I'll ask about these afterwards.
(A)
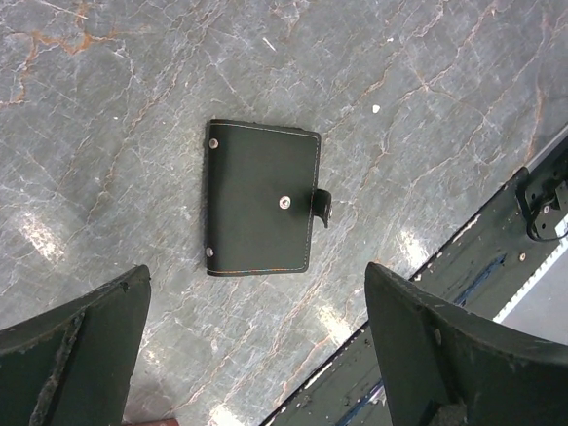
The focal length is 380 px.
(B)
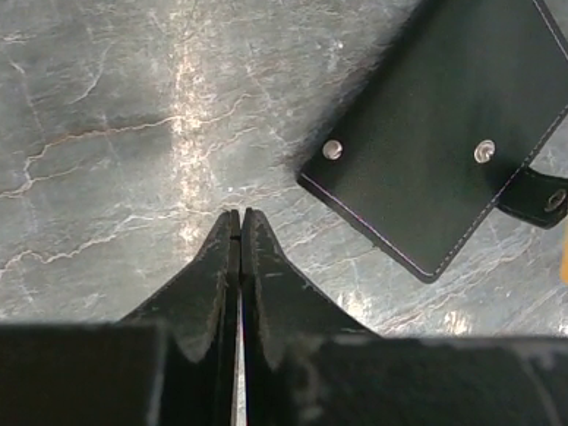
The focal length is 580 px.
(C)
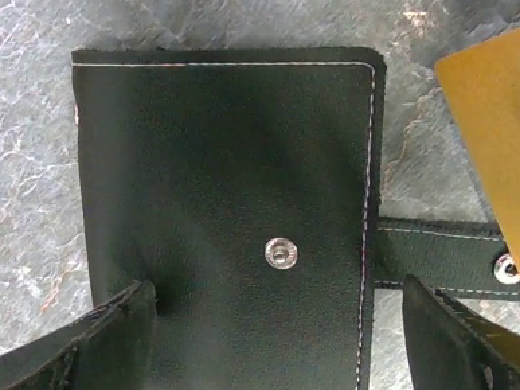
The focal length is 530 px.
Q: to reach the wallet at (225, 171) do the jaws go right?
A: no
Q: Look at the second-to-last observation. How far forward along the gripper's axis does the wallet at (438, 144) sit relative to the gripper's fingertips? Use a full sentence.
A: Looking down the gripper's axis, the fingertips are behind the wallet at (438, 144) by 2.1 in.
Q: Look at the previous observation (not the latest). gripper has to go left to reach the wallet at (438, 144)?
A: no
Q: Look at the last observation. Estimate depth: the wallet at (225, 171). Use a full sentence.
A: The camera sees the wallet at (225, 171) at a depth of 5.3 in.
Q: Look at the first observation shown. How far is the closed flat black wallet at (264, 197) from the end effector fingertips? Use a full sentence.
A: Distance from the claw tips to the closed flat black wallet at (264, 197) is estimated at 4.9 in.
